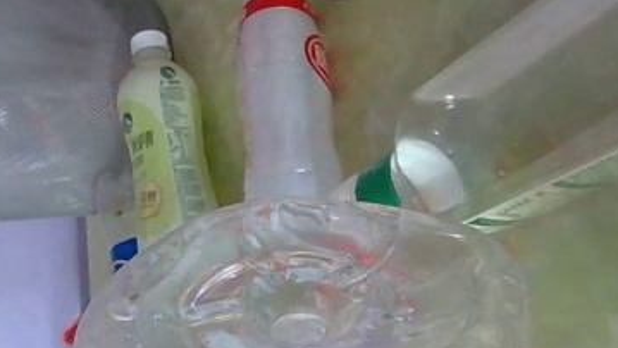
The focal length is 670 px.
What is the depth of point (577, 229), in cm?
27.0
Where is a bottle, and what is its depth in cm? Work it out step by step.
Pixel: (157, 95)
Opposite edges: (127, 142), (201, 130)
Apparent size = √((201 - 127)² + (142 - 130)²) = 75 px
True size ≈ 5.6 cm
Depth = focal length · true size / apparent size = 670 · 5.6 / 75 = 50.0 cm
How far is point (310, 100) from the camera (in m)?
0.369
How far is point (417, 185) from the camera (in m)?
0.265
